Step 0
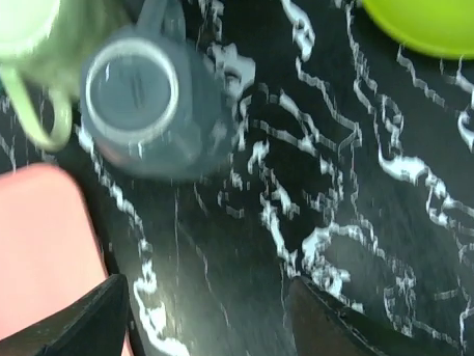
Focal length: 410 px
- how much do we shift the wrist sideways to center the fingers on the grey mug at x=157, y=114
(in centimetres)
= left by 2.4
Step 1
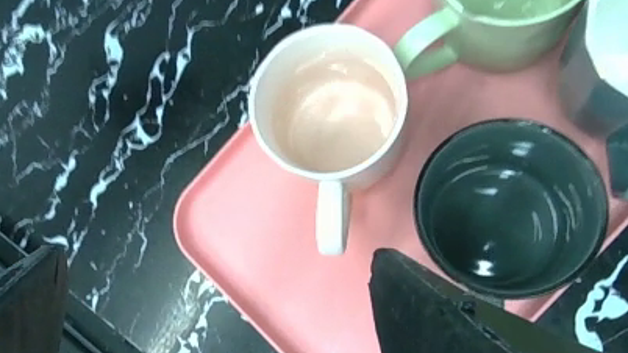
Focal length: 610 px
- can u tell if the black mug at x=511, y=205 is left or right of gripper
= right
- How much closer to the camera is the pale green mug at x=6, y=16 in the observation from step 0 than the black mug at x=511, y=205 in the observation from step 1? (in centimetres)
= 14.3
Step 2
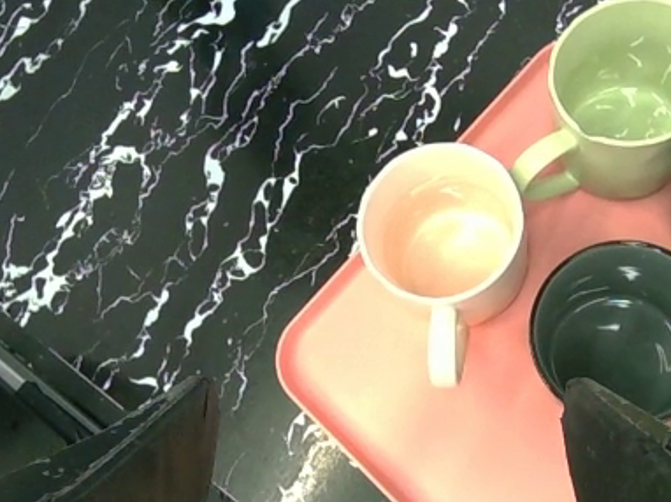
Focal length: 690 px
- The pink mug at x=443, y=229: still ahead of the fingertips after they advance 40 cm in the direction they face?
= No
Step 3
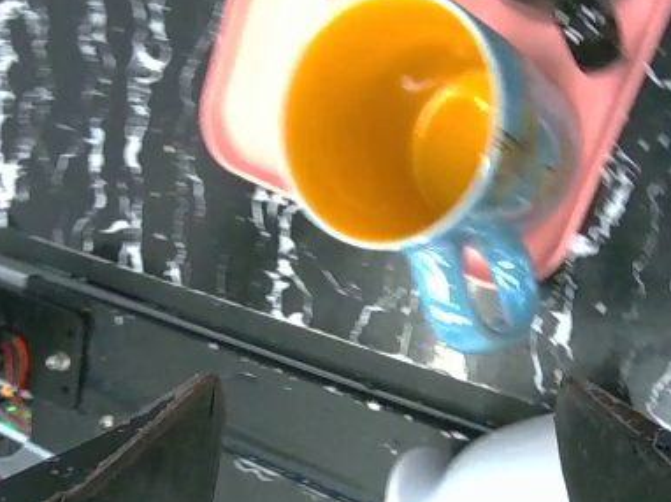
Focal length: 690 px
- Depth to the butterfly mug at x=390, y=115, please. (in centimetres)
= 29.5
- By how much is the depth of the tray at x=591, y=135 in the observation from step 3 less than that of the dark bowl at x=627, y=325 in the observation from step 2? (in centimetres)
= 8.6
